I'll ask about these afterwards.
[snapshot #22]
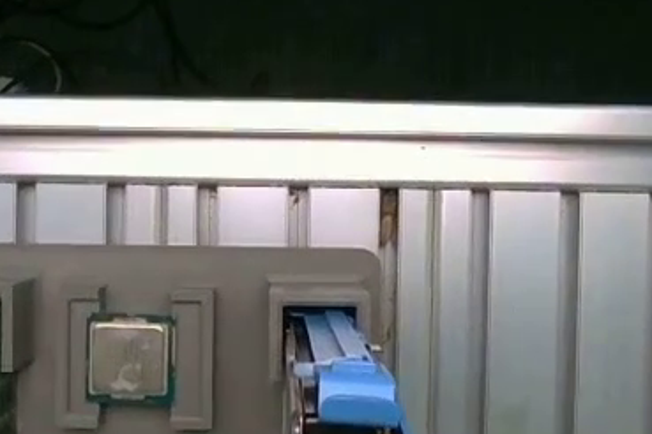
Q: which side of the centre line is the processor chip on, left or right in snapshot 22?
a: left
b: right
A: a
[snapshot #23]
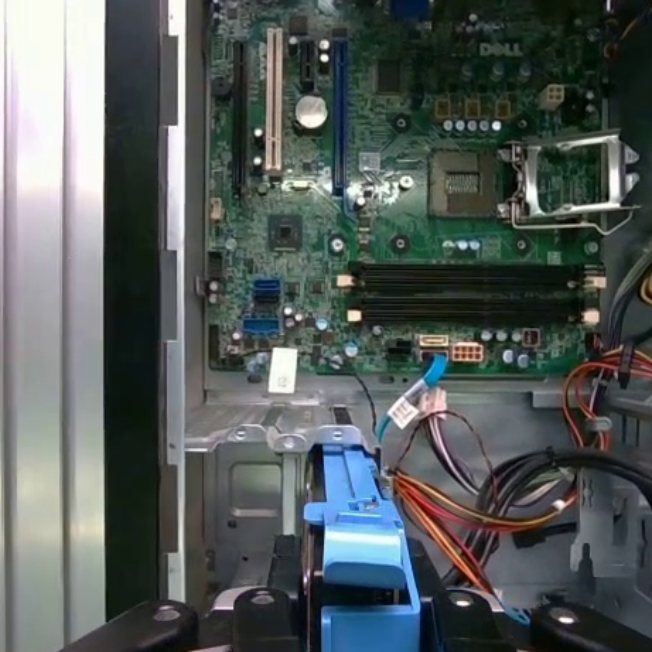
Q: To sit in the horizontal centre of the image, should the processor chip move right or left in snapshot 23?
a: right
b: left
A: b
